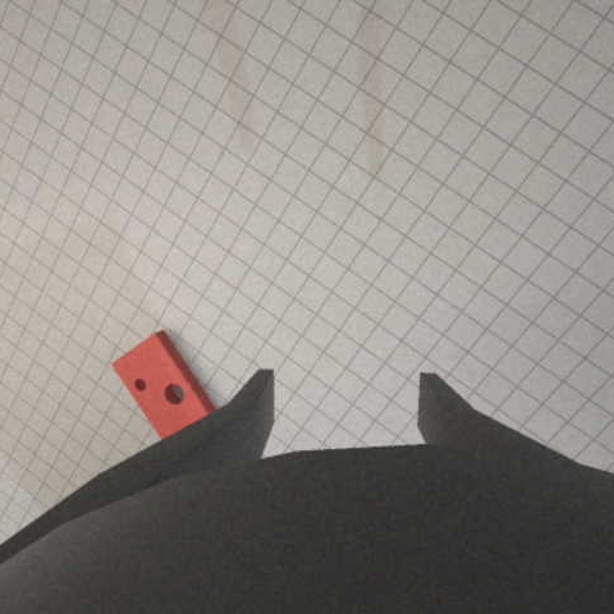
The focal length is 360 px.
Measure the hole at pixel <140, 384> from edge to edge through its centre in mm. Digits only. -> 8
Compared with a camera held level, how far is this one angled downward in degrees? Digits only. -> 74
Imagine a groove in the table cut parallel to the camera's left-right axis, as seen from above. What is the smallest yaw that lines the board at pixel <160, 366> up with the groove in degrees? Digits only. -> 56
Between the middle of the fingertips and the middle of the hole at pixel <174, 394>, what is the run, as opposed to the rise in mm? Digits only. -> 111
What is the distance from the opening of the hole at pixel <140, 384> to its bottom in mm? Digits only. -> 5
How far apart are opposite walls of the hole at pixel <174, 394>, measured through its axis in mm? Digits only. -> 13
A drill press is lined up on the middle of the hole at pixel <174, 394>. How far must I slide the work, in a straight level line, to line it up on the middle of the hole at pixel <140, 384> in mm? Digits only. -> 22
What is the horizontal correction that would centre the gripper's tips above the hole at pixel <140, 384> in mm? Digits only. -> 131
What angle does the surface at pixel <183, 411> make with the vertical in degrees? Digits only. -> 89
